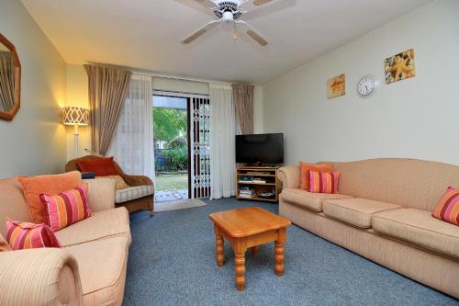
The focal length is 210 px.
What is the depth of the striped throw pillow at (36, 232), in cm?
93.8
